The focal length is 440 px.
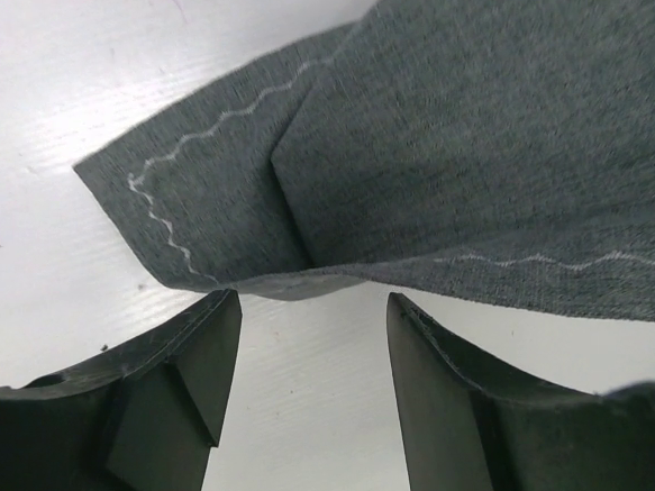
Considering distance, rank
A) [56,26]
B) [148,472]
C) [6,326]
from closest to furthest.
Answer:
[148,472] → [56,26] → [6,326]

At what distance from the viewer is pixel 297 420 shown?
0.859ft

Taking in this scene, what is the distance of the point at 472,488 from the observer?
66mm

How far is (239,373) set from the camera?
247mm

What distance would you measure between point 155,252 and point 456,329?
0.583 feet

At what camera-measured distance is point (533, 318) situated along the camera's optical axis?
10.68 inches

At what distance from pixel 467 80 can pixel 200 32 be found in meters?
0.123

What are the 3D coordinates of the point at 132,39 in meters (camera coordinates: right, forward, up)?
(-0.089, 0.195, 0.093)

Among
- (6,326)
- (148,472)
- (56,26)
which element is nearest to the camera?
(148,472)

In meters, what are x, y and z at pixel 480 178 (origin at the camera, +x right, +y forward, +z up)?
(0.071, 0.206, 0.031)

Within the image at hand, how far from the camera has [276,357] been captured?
0.248 m

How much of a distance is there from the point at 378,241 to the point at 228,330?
0.379 feet

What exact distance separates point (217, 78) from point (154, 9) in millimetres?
40

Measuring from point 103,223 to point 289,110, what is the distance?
10.7 centimetres

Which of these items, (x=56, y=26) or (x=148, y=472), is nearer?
(x=148, y=472)

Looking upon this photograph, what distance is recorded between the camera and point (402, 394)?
11.6cm

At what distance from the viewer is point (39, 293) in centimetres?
21.7

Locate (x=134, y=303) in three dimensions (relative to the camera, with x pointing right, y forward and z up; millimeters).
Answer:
(-102, 226, -31)

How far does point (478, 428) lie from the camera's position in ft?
0.190

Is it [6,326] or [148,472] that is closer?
[148,472]

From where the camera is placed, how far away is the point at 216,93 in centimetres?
20.2

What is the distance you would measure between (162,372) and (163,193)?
151 millimetres

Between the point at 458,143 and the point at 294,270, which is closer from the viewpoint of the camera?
the point at 458,143
